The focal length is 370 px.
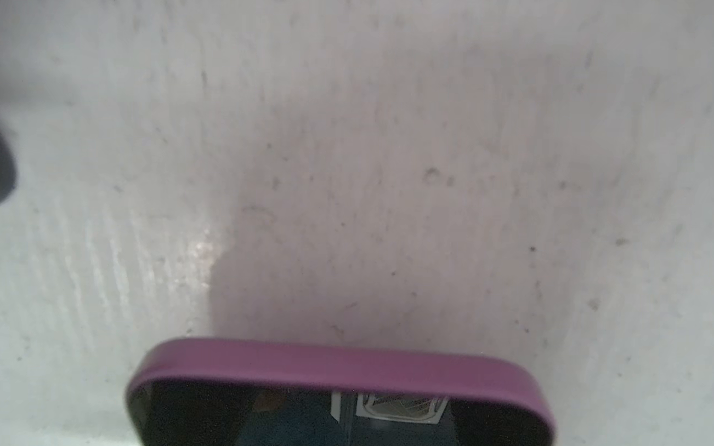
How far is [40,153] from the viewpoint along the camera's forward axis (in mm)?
61

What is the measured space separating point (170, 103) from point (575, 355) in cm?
9.3

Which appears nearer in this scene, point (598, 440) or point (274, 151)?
point (274, 151)

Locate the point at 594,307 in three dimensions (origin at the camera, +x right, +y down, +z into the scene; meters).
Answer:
(0.047, 0.016, 0.078)

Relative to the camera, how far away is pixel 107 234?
0.221 feet

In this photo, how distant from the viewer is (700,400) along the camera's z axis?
0.09 metres

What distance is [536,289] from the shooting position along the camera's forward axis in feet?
0.25

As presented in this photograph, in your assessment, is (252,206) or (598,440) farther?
(598,440)

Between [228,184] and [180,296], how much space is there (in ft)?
0.09

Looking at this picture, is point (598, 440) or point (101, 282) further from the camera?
point (598, 440)

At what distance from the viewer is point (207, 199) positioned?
66 mm

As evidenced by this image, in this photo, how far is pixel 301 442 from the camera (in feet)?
0.27

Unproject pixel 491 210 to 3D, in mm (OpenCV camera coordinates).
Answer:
(24, -2, 70)

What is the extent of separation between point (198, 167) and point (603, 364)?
9.2cm

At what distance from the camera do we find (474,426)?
7.7cm

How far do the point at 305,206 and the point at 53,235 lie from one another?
50 millimetres

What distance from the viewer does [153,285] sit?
0.07 m

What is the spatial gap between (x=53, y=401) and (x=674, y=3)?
0.468ft

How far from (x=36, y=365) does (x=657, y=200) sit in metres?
0.13

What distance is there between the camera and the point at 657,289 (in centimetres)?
7.7

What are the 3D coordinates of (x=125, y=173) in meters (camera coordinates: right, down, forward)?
(-0.042, -0.008, 0.064)
